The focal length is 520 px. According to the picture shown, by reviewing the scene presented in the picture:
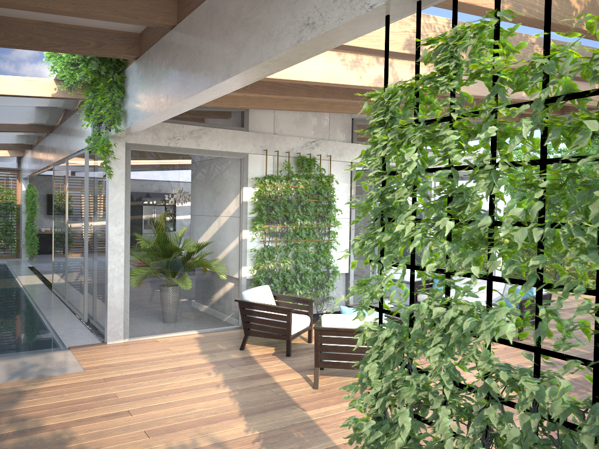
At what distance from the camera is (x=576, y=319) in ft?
29.6

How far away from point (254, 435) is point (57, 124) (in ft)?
29.4

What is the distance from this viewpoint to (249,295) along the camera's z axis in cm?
666

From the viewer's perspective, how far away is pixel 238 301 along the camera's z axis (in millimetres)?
6601

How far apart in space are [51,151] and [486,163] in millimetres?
11252

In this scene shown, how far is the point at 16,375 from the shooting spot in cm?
550

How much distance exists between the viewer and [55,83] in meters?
7.55

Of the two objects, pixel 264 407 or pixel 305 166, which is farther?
pixel 305 166

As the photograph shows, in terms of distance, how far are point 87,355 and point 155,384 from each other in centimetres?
149

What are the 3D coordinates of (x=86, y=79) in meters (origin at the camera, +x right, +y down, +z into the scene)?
(-2.45, -1.68, 5.98)

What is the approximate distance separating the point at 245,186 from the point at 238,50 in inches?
173

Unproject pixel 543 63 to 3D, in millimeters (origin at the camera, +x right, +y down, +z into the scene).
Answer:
(805, -531, 1711)

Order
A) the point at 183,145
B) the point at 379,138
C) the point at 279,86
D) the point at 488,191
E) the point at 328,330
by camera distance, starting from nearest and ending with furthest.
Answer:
the point at 488,191 → the point at 379,138 → the point at 328,330 → the point at 279,86 → the point at 183,145

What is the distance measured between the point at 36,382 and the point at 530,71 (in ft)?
17.5

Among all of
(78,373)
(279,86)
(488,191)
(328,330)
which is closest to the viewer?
(488,191)

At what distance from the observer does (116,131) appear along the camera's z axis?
5977 mm

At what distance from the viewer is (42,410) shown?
179 inches

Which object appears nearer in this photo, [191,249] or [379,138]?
[379,138]

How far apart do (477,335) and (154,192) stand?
19.3 ft

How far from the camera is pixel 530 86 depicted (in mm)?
1719

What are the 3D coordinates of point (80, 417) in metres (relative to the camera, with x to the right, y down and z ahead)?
(-1.86, 1.64, 4.42)

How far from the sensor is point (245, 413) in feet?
15.0
